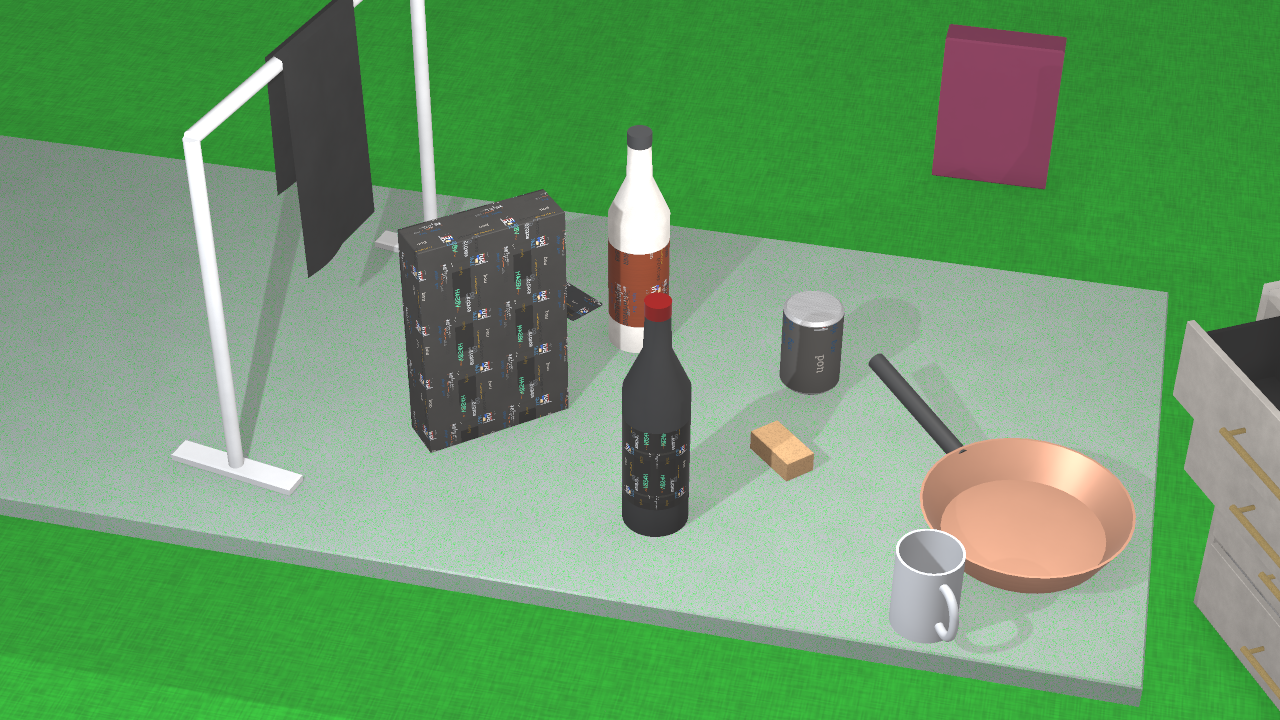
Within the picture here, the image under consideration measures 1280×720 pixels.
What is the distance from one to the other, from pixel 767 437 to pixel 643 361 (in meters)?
0.278

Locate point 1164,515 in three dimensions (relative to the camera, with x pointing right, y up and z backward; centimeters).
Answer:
(91.4, -27.1, -374.0)

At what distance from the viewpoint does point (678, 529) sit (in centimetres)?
243.4

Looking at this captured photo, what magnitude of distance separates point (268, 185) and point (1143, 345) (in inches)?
47.91

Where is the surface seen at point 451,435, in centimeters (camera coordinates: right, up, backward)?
(-22.3, -8.9, -254.3)

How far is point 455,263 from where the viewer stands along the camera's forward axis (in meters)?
2.404

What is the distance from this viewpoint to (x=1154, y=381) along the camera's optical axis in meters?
2.663

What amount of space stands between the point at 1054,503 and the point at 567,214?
838 mm

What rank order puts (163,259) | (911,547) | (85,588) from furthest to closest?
(85,588), (163,259), (911,547)

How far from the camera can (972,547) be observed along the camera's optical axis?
7.907 feet

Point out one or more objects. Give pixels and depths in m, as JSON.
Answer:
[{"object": "pan", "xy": [1019, 504], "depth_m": 2.469}, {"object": "bottle", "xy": [636, 244], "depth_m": 2.605}]

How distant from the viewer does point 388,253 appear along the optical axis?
287.8cm

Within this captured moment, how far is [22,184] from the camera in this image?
9.873ft

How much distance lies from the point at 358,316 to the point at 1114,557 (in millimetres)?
1014

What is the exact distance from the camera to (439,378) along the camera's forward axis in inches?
97.85

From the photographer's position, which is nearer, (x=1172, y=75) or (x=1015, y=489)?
(x=1015, y=489)

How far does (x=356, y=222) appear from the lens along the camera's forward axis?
2.605 m

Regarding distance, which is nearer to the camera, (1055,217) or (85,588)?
(85,588)
